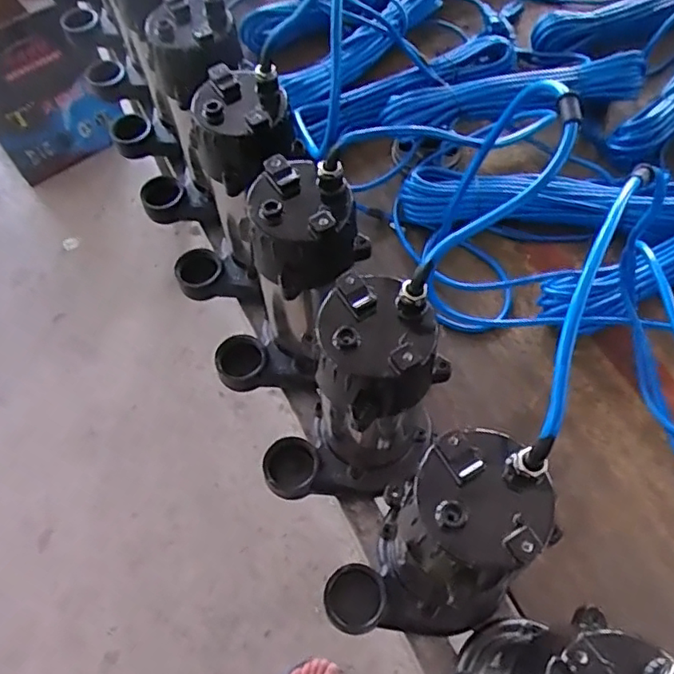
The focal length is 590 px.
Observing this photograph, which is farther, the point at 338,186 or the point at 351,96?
the point at 351,96

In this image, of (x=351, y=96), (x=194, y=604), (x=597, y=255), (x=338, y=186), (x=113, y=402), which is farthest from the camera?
(x=113, y=402)

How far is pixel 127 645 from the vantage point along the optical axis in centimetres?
125.6

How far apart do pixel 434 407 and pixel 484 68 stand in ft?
1.696

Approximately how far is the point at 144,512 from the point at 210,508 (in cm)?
15.2

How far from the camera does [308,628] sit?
1.254 metres

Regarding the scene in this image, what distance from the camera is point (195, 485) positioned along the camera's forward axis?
4.439 ft

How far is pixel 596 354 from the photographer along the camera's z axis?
2.150ft

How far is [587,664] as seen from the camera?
30.7 centimetres

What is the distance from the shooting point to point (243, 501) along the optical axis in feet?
4.462

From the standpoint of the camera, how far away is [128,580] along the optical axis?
1292 mm

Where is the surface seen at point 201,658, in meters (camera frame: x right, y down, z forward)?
(-0.286, 0.680, 1.253)

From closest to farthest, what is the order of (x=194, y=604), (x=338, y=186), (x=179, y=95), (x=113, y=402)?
(x=338, y=186) → (x=179, y=95) → (x=194, y=604) → (x=113, y=402)

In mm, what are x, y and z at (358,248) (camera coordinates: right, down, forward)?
(19, -76, 513)

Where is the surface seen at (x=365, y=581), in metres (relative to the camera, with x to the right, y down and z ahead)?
(0.025, 0.216, 0.522)

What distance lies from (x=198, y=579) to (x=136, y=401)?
45.0cm

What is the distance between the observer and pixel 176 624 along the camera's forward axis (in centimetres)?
126.8

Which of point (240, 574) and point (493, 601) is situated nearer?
point (493, 601)

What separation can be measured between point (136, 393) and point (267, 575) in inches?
21.32

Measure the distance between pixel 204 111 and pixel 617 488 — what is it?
1.761ft

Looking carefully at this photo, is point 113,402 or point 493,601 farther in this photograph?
point 113,402

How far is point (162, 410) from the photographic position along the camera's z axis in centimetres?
146.5

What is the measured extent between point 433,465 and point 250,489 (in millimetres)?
1073
